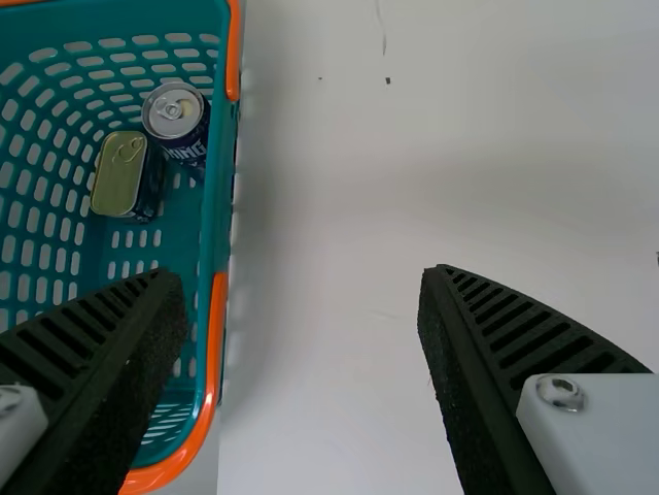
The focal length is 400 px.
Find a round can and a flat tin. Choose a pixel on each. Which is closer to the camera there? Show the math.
Round can: pixel (175, 110), depth ≈ 33.6 cm
Flat tin: pixel (118, 175), depth ≈ 44.5 cm
Comparison: 33.6 < 44.5
Closer to the camera: round can
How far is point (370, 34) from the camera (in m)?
0.351
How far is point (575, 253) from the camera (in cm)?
29.0
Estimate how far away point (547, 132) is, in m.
0.314
